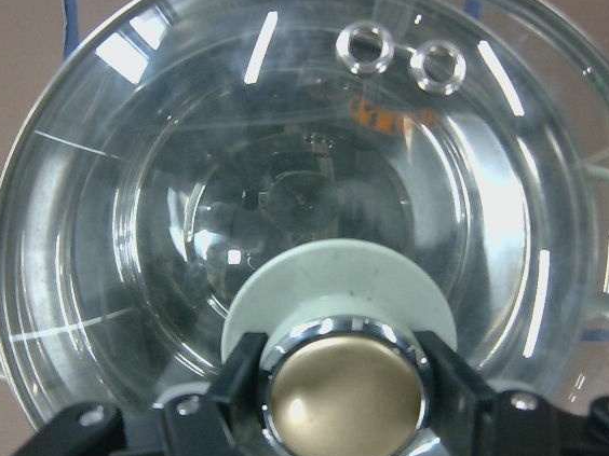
nearest to cam (the spot at column 227, row 12|the spot at column 591, row 289) ... The spot at column 227, row 12
distance between the spot at column 516, row 432 and the spot at column 227, row 12 ... 0.149 meters
lens-to-spot at column 366, row 385 distance ... 0.120 meters
depth order the spot at column 516, row 432 vs the spot at column 513, row 49 - farther ... The spot at column 513, row 49
the spot at column 213, row 26 camera distance ... 0.173 meters
sensor-to-spot at column 30, row 274 distance ... 0.177 meters
distance the spot at column 366, row 385 to the spot at column 30, row 274 ... 0.127 meters
